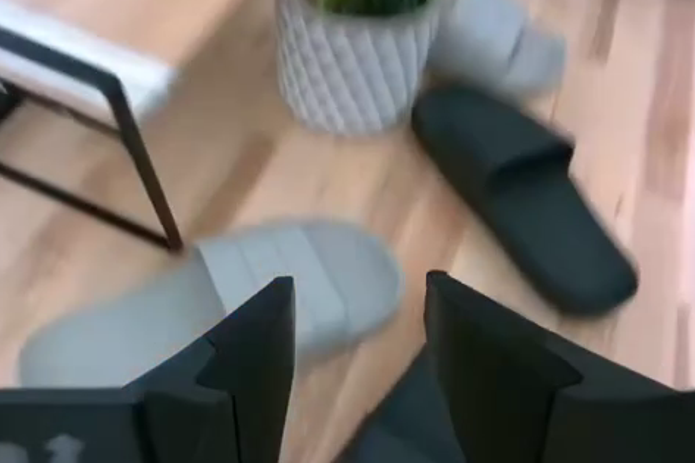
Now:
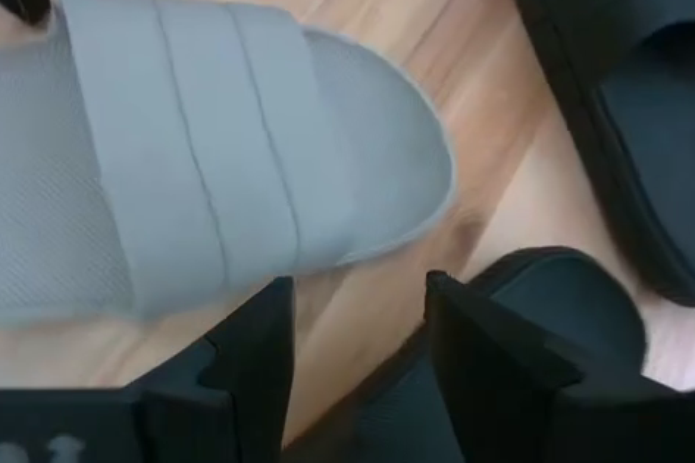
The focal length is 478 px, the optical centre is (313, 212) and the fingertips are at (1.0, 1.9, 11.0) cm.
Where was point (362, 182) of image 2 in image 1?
[350, 294]
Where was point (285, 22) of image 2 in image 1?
[293, 227]
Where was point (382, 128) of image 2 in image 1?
[356, 263]
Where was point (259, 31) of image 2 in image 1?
[282, 236]
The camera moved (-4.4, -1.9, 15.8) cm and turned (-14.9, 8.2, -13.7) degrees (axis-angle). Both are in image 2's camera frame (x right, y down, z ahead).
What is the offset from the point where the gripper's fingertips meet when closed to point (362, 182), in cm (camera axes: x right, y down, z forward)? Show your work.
In image 1: (350, 294)
Lens distortion: small
Corrected for the turn = (350, 294) rotated by (14.9, -8.2, 13.7) degrees = (276, 168)
Shift in x = 276 − 362 = -86 px
Pixels from centre = 276 − 313 = -37 px
Depth = (focal length × move right − pixels from centre × move ahead) ÷ shift = (478 × (-4.4) − (-37) × 15.8) ÷ (-86) = (-2103.2 − (-584.6)) ÷ (-86) = -1518.6 ÷ (-86) = 17.7 cm
Right of the camera = (x − centre x) × depth ÷ focal length = (362 − 313) × 17.7 ÷ 478 = 1.8 cm
Down from the camera = (y − centre y) × depth ÷ focal length = (182 − 212) × 17.7 ÷ 478 = -1.1 cm
From the fingertips = (right, down, depth) − fingertips = (1.8, -1.1, 17.7) − (1.0, 1.9, 11.0) = (0.8, -3.0, 6.7) cm
Would closing now pinch that exact spot? no
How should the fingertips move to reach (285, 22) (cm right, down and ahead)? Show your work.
In image 1: (293, 227)
Lens distortion: small
Corrected for the turn = (293, 227) rotated by (14.9, -8.2, 13.7) degrees = (235, 87)
Shift in y = 87 − 22 = 65 px
Pixels from centre = 87 − 212 = -125 px
Depth = (focal length × move down − pixels from centre × move ahead) ÷ shift = (478 × (-1.9) − (-125) × 15.8) ÷ 65 = (-908.2 − (-1975)) ÷ 65 = 1066.8 ÷ 65 = 16.4 cm
Right of the camera = (x − centre x) × depth ÷ focal length = (285 − 313) × 16.4 ÷ 478 = -1.0 cm
Down from the camera = (y − centre y) × depth ÷ focal length = (22 − 212) × 16.4 ÷ 478 = -6.5 cm
From the fingertips = (right, down, depth) − fingertips = (-1.0, -6.5, 16.4) − (1.0, 1.9, 11.0) = (-2.0, -8.4, 5.4) cm
Would closing now pinch that exact spot? no
